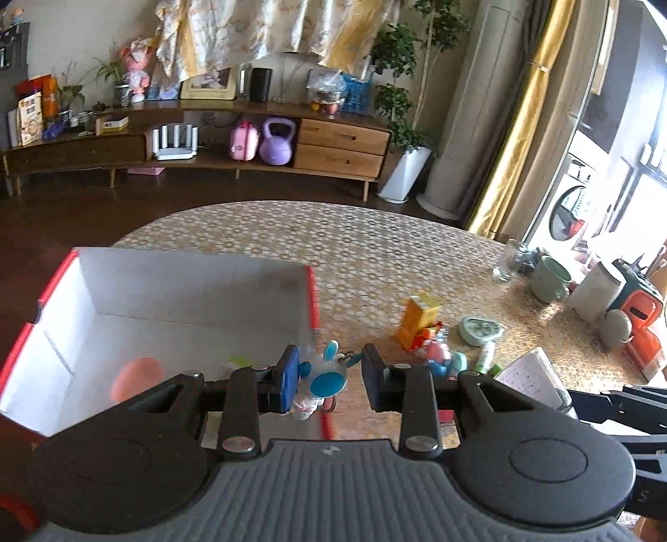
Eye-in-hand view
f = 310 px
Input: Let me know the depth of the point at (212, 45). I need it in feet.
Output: 4.3 feet
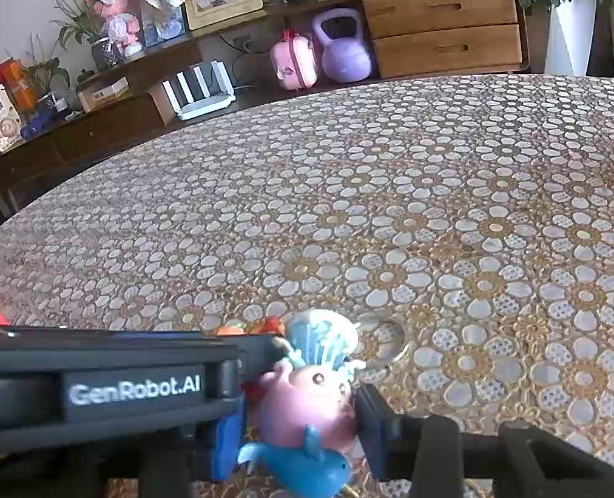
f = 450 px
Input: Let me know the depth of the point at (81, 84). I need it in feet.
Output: 5.3 feet
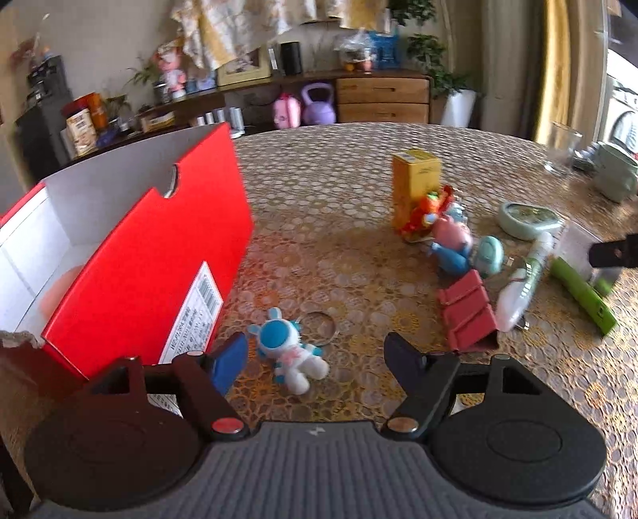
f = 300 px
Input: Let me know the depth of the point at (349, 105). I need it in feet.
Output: 4.7 feet
